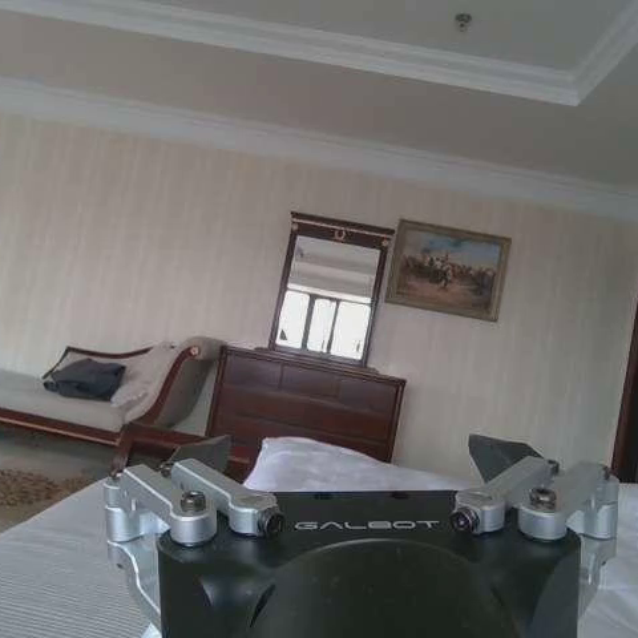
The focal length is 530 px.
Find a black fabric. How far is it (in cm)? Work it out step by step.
Pixel: (85, 379)
Opposite edges: (49, 375), (120, 382)
Apparent size = √((120 - 49)² + (382 - 375)²) = 71 px
Physical size ≈ 43.2 cm
Depth = focal length · physical size / apparent size = 530 · 43.2 / 71 = 322.5 cm
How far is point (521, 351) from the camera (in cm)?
368.3
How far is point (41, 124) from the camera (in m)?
3.858
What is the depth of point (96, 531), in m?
1.171
